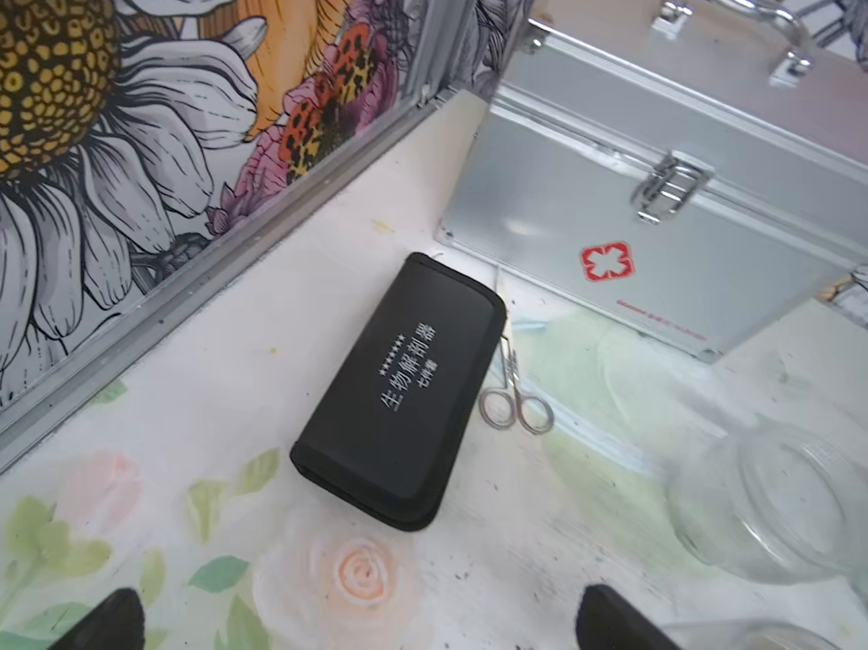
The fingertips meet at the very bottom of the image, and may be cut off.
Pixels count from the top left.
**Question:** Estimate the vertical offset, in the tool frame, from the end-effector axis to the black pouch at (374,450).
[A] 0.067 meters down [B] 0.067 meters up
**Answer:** A

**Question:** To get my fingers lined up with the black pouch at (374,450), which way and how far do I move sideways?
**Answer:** 0.004 meters to the right.

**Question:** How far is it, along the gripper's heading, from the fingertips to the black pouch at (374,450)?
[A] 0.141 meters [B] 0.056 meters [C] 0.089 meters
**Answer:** A

